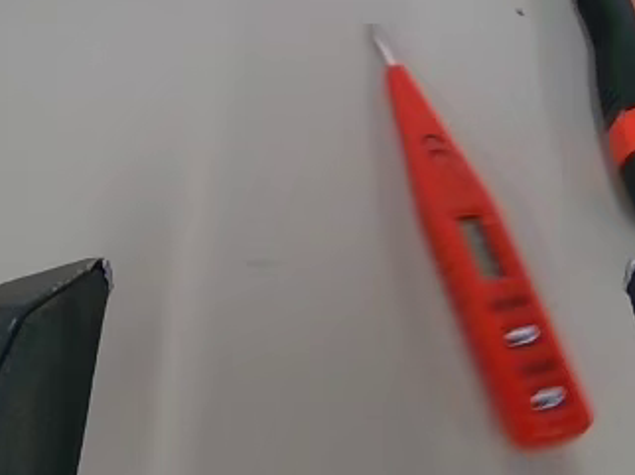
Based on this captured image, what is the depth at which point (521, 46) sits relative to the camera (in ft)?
0.705

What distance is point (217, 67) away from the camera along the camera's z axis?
0.201 m

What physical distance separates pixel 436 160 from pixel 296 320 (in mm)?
53

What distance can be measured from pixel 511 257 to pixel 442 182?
25 millimetres

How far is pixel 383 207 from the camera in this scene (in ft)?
0.603

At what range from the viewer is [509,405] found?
0.514 ft

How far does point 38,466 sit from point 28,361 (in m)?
0.010

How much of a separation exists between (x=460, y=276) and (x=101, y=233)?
0.080m

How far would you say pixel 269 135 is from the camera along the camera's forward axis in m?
0.191

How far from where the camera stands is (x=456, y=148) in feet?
0.622

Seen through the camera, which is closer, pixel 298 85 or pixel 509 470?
pixel 509 470

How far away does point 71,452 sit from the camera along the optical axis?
85mm

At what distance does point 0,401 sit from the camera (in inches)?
2.64

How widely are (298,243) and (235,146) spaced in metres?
0.031

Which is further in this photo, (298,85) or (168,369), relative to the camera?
(298,85)

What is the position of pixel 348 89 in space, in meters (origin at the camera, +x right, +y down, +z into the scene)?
(0.008, -0.038, 0.201)

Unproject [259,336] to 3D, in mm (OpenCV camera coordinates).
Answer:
(-12, 21, 164)

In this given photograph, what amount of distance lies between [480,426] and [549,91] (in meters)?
0.096

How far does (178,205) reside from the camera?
179 millimetres

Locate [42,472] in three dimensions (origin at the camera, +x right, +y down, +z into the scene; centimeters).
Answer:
(-2.7, 2.3, 7.5)
